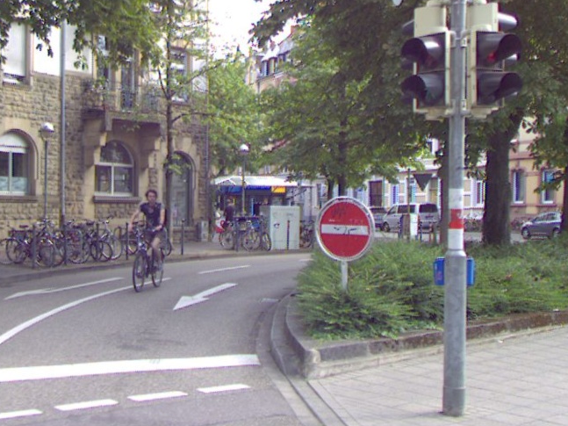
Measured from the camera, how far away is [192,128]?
34.2 meters

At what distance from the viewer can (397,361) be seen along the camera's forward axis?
28.7 feet

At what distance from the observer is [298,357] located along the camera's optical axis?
8.67 meters

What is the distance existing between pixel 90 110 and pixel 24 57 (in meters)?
3.09

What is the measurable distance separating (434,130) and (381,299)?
572cm

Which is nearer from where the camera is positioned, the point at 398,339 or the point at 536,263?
the point at 398,339

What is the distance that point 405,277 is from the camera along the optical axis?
9.85 m

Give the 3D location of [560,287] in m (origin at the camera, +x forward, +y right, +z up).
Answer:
(11.81, 3.44, -0.91)

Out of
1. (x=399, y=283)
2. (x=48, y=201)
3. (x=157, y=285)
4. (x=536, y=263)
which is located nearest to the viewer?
(x=399, y=283)

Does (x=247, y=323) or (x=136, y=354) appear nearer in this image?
(x=136, y=354)

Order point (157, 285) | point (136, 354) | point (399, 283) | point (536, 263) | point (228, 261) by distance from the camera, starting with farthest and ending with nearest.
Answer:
point (228, 261) > point (157, 285) > point (536, 263) > point (399, 283) > point (136, 354)

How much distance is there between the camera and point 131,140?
3152 cm

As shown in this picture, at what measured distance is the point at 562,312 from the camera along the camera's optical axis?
11450mm

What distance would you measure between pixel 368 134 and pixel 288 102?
21147 millimetres

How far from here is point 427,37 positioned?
265 inches

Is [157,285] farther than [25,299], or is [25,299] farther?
[157,285]

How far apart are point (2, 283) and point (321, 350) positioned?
10.1 meters

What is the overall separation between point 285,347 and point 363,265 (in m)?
1.42

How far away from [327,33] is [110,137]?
1437 cm

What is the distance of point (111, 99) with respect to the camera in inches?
1178

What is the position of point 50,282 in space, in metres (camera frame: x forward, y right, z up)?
(16.65, -4.58, -1.32)

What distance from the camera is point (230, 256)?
2524 cm

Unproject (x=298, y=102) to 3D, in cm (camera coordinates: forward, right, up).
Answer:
(3631, 52, 438)
